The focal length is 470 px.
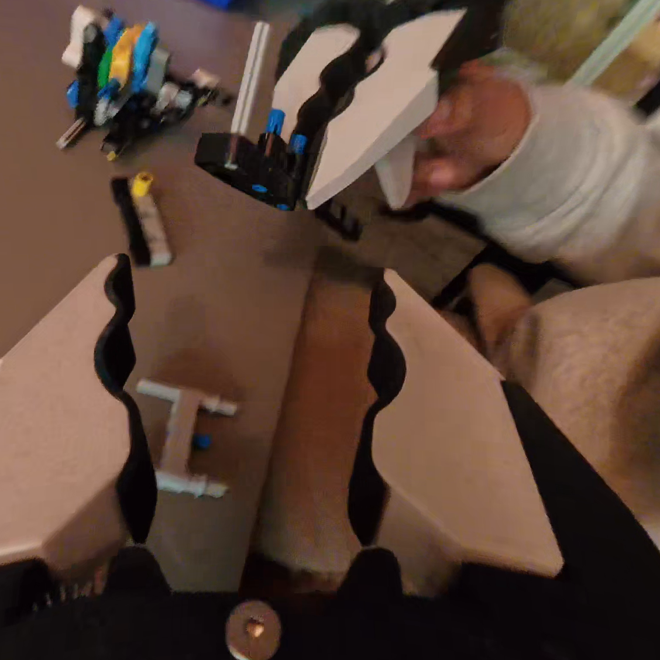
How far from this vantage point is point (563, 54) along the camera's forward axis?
394.2 centimetres

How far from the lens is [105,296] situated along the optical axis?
0.105 metres

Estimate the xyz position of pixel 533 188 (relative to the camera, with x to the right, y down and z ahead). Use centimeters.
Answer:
(11.5, -8.5, 29.7)

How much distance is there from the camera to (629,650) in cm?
6.0

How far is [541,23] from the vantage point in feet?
13.159

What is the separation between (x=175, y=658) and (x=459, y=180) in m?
0.274

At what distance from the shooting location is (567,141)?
0.941 feet

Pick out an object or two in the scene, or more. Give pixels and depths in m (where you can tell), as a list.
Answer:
- pale sleeve (584, 172): 0.297 m
- light grey axle (251, 75)
- partly built lego assembly (123, 79): 0.216 m
- yellow connector (143, 185): 0.216 m

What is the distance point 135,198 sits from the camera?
0.218 meters

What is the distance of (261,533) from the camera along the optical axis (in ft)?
0.616

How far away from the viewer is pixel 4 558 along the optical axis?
56 mm

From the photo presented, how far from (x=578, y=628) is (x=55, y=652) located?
0.058m

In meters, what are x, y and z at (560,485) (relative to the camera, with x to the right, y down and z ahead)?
(0.033, 0.023, 0.077)
